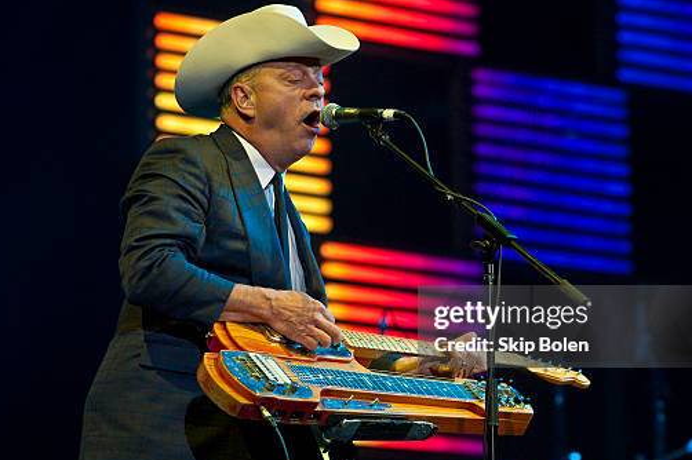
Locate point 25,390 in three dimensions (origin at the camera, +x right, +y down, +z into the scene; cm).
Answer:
(-135, 68, 1140)

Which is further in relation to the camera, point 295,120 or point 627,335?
point 627,335

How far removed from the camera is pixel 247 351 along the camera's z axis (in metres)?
6.42

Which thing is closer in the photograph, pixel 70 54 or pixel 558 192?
pixel 70 54

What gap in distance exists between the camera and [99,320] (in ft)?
38.5

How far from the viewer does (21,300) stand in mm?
11466

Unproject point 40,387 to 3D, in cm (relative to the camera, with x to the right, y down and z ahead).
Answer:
(-129, 67, 1144)

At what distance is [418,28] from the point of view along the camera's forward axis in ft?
47.1

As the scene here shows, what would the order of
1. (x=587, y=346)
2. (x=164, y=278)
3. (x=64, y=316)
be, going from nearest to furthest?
1. (x=164, y=278)
2. (x=64, y=316)
3. (x=587, y=346)

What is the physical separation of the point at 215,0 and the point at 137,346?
6.47 meters

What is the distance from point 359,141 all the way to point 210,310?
23.9 feet

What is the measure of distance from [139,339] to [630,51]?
30.0 ft

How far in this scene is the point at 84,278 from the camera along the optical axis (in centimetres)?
1170

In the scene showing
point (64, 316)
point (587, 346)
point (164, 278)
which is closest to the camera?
point (164, 278)

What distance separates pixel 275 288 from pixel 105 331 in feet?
15.0

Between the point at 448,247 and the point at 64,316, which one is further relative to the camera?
the point at 448,247

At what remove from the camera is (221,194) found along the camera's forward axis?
7195 mm

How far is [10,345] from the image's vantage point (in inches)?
448

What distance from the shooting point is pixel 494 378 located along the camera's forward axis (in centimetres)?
681

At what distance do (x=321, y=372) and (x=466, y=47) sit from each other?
26.9 ft

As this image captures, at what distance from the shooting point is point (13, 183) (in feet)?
38.0

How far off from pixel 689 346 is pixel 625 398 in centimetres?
70

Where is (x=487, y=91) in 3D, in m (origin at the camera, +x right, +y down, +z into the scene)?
(0.77, -0.76, 14.77)
